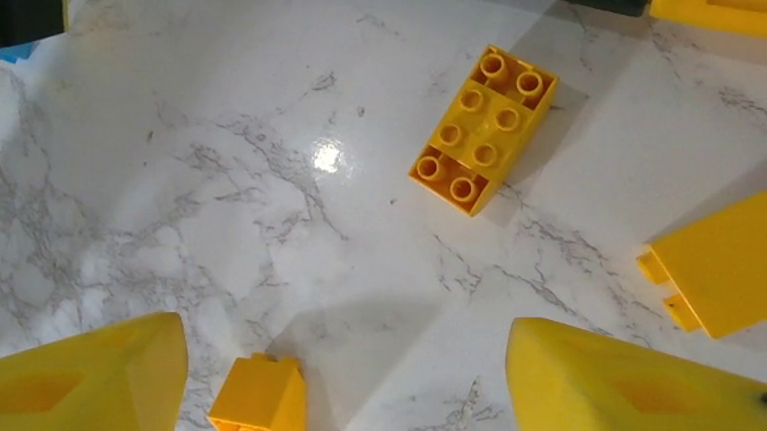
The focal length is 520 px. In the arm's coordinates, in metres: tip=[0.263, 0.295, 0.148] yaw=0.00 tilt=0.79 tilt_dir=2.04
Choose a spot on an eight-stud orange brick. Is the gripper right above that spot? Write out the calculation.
Eight-stud orange brick: at (483, 128)
Where the gripper would land: (486, 307)
Error right in the picture ≈ 0.007 m
Error up in the picture ≈ 0.068 m
Picture right, in the arm's axes = (cos(yaw), sin(yaw)) = (cos(0.00), sin(0.00)) = (1.000, 0.000)
Picture up, in the arm's axes = (-sin(yaw), cos(yaw)) = (0.000, 1.000)
Move = error right * picture right + error up * picture up = 0.007 * (1.000, 0.000) + 0.068 * (0.000, 1.000) = (0.007, 0.068) m
Goal = tip + move = (0.263, 0.295) + (0.007, 0.068) = (0.270, 0.363) m
Length of the move = sqrt(0.007^2 + 0.068^2) = 0.068 m
Lined up (within 0.02 m)? 0.068 >= 0.02, so no
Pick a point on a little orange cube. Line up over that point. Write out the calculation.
Little orange cube: at (258, 406)
Where the gripper would land: (486, 307)
Error right in the picture ≈ -0.091 m
Error up in the picture ≈ -0.041 m
Picture right, in the arm's axes = (cos(yaw), sin(yaw)) = (cos(0.00), sin(0.00)) = (1.000, 0.000)
Picture up, in the arm's axes = (-sin(yaw), cos(yaw)) = (0.000, 1.000)
Move = error right * picture right + error up * picture up = -0.091 * (1.000, 0.000) + (-0.041) * (0.000, 1.000) = (-0.091, -0.041) m
Goal = tip + move = (0.263, 0.295) + (-0.091, -0.041) = (0.172, 0.254) m
Length of the move = sqrt((-0.091)^2 + (-0.041)^2) = 0.100 m
Already lined up (within 0.02 m)? 0.100 >= 0.02, so no
